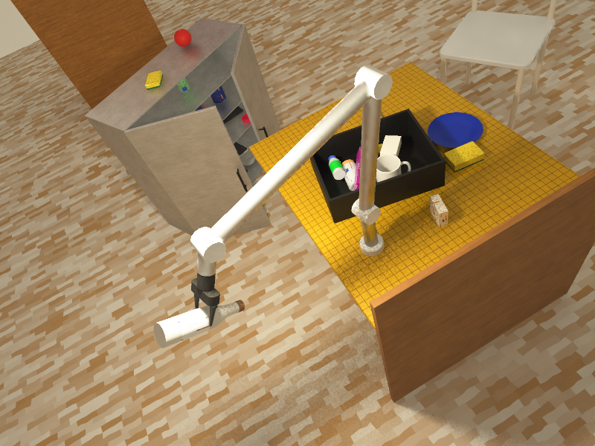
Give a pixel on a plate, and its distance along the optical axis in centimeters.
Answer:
(455, 129), 162.5 centimeters

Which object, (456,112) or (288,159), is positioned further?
(456,112)

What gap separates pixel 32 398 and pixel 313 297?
143.2 centimetres

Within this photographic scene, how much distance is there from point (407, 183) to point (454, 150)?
24.8 centimetres

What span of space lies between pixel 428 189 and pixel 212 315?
2.818ft

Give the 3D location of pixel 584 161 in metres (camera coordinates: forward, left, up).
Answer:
(2.149, -1.428, 0.306)

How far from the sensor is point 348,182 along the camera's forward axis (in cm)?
152.5

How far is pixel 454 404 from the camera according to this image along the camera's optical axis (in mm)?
1633

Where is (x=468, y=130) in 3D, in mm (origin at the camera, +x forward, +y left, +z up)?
(1608, -636, 345)

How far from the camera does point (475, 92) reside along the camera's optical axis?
2628mm

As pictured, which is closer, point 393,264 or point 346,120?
point 346,120

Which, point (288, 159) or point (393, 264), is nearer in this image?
point (288, 159)

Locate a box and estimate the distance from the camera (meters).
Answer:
(439, 210), 1.341 meters

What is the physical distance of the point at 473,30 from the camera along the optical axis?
7.346 feet

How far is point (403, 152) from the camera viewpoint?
1620mm

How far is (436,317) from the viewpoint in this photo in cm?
127.2

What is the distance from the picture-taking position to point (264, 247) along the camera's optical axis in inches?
90.13

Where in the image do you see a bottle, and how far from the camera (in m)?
[336, 168], 1.530 m

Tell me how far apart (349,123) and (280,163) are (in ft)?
2.990

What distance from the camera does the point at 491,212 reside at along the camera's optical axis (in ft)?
4.523
